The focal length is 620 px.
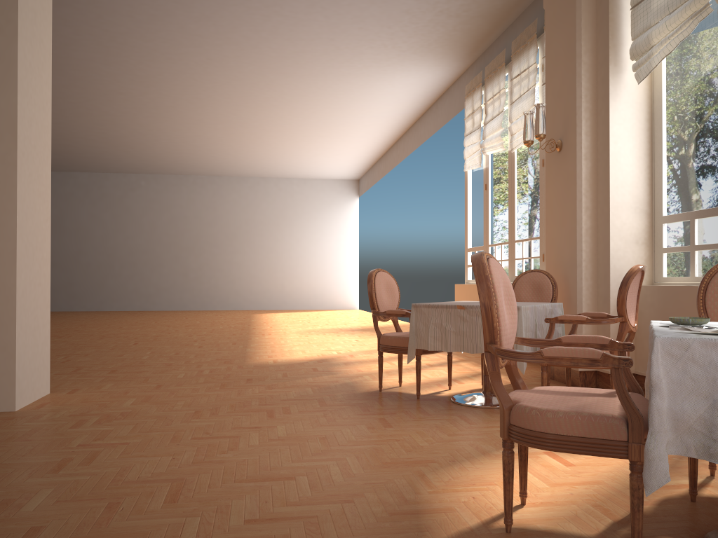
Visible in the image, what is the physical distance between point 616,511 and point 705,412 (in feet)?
2.73

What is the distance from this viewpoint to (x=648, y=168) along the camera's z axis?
473 centimetres

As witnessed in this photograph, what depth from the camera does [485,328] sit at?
203 centimetres

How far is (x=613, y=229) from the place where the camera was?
15.3 feet

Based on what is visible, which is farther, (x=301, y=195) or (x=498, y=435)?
(x=301, y=195)

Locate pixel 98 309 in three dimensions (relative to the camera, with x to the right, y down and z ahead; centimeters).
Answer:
(-751, 94, 1792)

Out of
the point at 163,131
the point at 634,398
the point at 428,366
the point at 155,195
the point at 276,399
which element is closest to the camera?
the point at 634,398

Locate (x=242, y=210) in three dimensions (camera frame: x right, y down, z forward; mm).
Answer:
(-3473, -1979, 18607)

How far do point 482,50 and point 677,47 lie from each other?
4342 mm

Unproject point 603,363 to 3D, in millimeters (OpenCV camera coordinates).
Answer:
(714, 253, 1816)

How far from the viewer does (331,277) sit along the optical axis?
1901 centimetres

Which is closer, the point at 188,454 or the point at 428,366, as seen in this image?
the point at 188,454

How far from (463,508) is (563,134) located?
12.1 ft

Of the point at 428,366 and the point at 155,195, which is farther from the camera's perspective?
the point at 155,195

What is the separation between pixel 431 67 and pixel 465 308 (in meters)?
6.16

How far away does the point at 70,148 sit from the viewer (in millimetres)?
14755

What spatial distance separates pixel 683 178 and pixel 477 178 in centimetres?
422

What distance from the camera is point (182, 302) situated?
18294 millimetres

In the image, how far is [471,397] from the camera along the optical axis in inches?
167

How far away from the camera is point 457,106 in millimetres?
9682

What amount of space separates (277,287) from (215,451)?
1584cm

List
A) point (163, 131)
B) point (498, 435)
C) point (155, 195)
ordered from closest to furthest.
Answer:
point (498, 435) → point (163, 131) → point (155, 195)

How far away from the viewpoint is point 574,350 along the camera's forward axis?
1.85 metres
